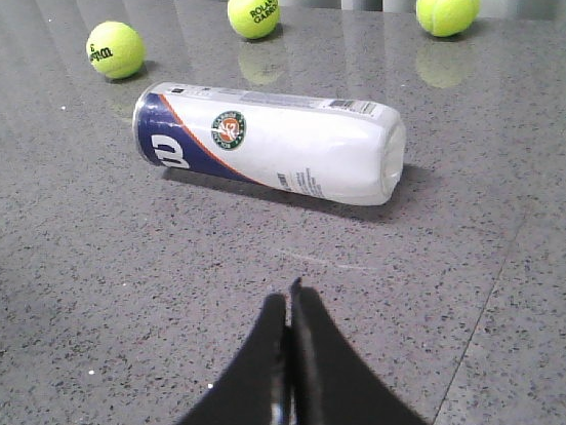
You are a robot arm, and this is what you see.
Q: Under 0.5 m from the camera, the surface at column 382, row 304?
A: Yep.
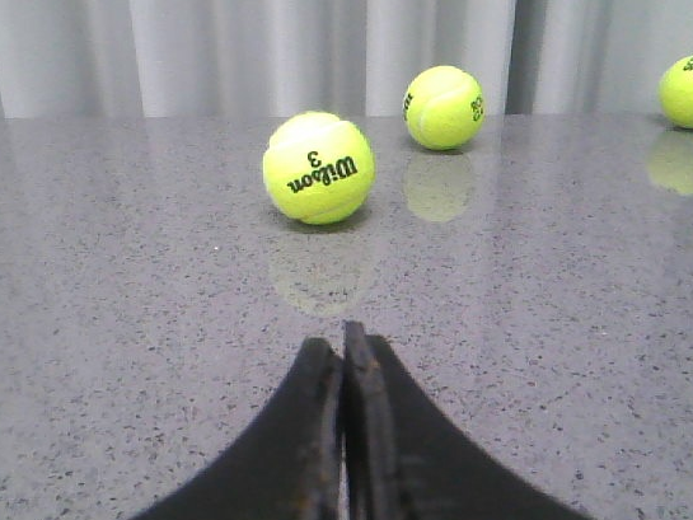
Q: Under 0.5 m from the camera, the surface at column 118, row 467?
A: Yep.
